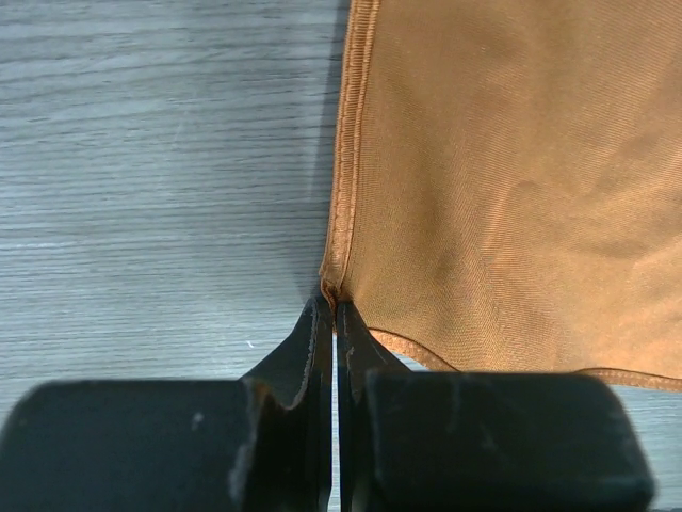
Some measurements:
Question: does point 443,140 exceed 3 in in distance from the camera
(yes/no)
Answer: Yes

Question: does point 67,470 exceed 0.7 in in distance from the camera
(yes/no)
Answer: Yes

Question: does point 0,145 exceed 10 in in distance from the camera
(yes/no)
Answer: No

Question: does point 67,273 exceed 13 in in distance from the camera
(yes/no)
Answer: No

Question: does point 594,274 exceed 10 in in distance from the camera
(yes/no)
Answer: No

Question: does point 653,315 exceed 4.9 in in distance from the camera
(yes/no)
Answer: Yes

